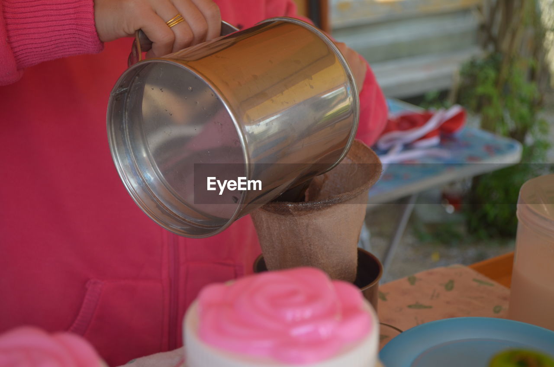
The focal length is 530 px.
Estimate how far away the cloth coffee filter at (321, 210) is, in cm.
54.5
